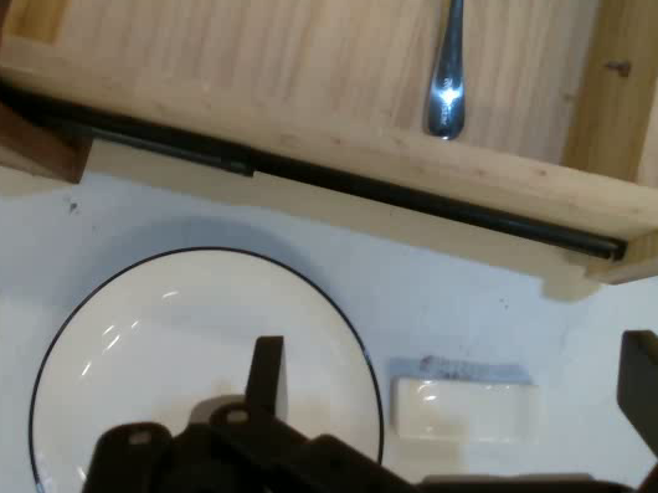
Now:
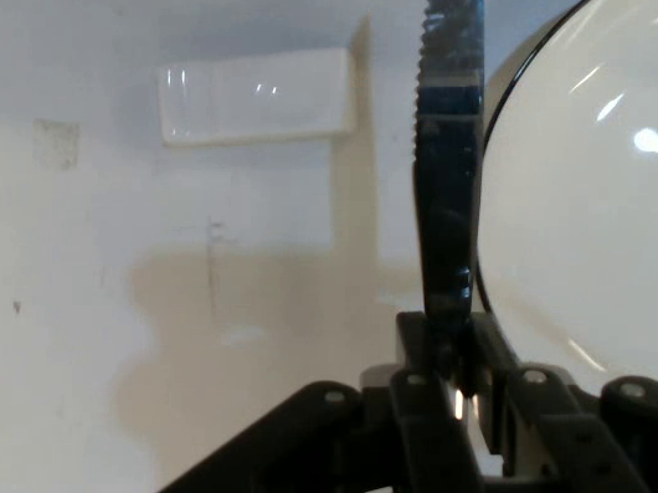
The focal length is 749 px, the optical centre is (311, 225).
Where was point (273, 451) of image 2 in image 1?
on the gripper
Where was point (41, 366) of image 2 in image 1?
out of view
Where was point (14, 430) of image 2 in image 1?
out of view
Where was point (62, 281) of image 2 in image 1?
out of view
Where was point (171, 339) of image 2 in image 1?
out of view
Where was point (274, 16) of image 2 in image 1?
out of view
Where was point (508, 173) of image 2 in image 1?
[68, 384]
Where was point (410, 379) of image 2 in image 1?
on the gripper
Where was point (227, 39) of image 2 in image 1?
out of view
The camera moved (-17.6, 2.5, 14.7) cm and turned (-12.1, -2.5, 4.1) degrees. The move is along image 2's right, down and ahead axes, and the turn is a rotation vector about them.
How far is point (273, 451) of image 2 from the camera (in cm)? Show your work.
Match in image 1: it moves with the camera, so can't triangulate
Estimated depth ~ 11.7 cm
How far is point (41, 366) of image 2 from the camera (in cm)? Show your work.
Match in image 1: out of view, so can't triangulate
Estimated depth ~ 31.6 cm
